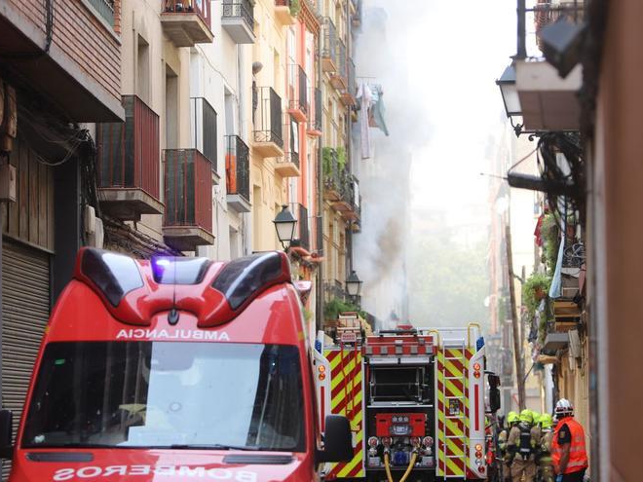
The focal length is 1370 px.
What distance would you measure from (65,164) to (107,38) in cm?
193

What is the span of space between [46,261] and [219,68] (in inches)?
469

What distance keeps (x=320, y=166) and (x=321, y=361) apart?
25.5m

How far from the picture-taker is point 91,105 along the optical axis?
1568 centimetres

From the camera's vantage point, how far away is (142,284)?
9.39m

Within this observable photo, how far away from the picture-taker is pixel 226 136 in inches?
1126

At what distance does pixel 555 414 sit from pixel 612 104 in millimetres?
10166

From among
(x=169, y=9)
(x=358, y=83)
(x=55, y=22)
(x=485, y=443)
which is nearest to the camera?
(x=55, y=22)

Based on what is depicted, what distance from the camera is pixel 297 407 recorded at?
9022 mm

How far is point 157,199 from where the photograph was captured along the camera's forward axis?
19731mm

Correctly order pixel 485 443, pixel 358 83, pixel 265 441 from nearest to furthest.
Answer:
pixel 265 441 → pixel 485 443 → pixel 358 83

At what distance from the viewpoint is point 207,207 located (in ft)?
76.1

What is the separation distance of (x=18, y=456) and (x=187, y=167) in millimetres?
13988

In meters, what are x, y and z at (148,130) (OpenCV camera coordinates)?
(-2.47, -1.57, 19.59)

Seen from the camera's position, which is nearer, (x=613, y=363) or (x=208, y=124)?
(x=613, y=363)

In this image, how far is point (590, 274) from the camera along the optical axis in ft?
36.7

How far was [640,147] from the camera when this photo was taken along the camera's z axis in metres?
6.88

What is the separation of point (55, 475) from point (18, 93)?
7.26m

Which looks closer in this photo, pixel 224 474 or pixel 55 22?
pixel 224 474

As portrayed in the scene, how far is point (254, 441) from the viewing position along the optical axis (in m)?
8.77

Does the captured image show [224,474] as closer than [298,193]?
Yes

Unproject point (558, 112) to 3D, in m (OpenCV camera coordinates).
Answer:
(1.94, -1.05, 11.11)

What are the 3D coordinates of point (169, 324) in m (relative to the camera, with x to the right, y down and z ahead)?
(-1.02, 0.56, 9.21)
